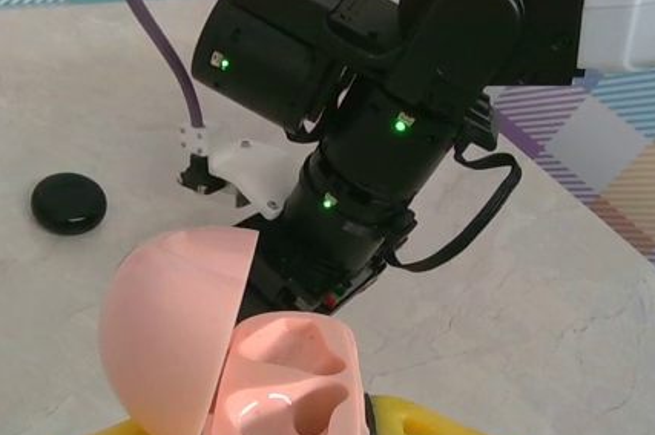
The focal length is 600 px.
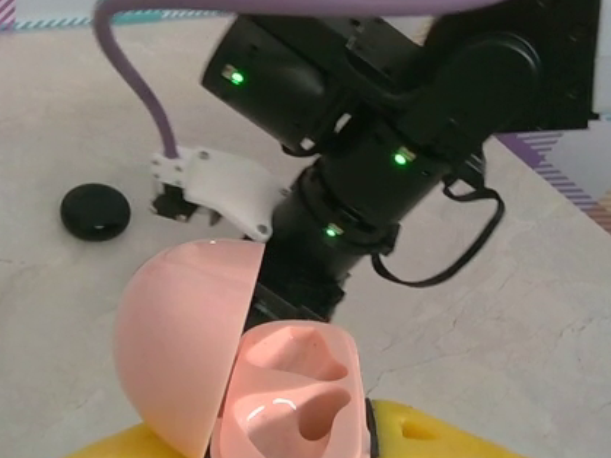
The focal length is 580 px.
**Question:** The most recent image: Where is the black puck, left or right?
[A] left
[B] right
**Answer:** [A]

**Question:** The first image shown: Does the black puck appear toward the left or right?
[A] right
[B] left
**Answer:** [B]

